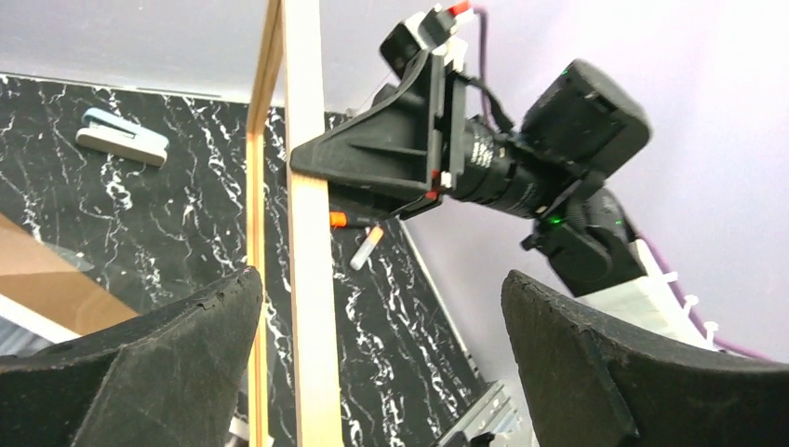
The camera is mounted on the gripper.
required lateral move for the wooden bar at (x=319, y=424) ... Left
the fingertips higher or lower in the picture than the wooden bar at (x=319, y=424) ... Higher
